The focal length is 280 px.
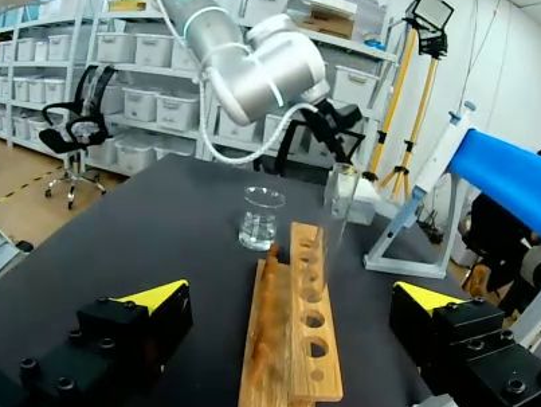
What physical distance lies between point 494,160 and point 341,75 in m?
1.615

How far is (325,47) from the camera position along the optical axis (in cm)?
195.9

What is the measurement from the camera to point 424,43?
1.639m

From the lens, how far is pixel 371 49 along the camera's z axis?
154.6cm

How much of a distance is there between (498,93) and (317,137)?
265.6 cm

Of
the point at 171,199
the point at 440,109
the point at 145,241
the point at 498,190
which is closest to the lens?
the point at 498,190

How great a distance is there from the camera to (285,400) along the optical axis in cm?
20.6

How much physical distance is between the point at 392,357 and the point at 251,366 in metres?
0.167

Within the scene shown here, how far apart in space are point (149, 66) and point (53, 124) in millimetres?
932

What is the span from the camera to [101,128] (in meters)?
1.671

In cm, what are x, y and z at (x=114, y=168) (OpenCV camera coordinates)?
(-130.4, -27.0, 209.9)

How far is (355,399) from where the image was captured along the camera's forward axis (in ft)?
0.731

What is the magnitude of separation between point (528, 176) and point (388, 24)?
2.340 meters

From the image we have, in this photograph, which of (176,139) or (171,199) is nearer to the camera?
(171,199)

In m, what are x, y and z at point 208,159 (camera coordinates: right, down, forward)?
(-0.446, -0.314, 1.990)

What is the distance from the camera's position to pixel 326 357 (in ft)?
0.596

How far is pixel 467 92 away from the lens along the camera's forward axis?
1.982m

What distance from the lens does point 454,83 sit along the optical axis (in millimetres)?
1971

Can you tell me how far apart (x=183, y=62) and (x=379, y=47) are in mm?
1362

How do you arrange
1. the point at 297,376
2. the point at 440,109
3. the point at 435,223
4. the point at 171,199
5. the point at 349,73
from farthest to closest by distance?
1. the point at 435,223
2. the point at 440,109
3. the point at 349,73
4. the point at 171,199
5. the point at 297,376

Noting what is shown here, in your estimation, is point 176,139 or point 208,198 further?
point 176,139

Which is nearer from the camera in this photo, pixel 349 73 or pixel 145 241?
pixel 145 241

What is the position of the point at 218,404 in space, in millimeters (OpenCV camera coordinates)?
(-50, 179, 203)
